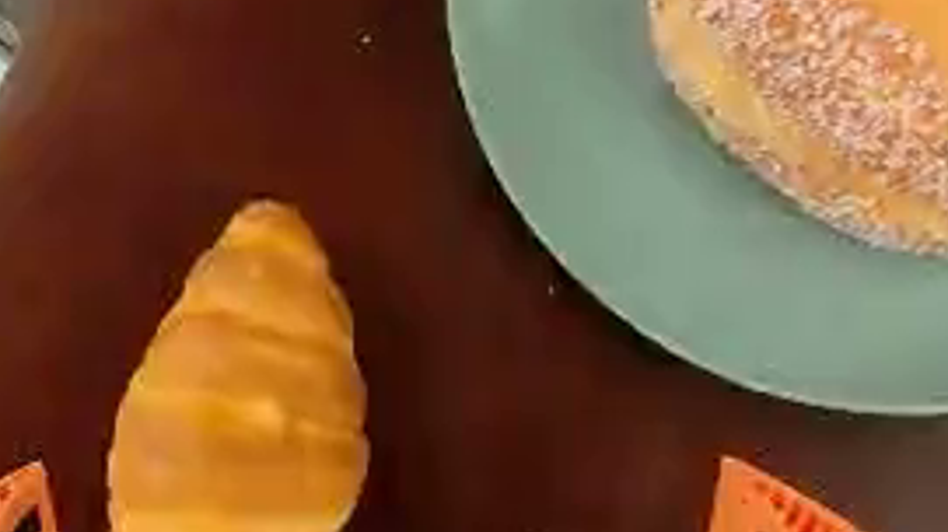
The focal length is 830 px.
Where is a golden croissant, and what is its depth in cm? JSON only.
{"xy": [236, 456], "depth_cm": 21.1}
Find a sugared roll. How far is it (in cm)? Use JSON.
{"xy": [914, 103], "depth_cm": 20.4}
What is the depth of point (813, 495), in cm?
25.1
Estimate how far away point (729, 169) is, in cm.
25.8
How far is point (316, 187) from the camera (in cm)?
26.6
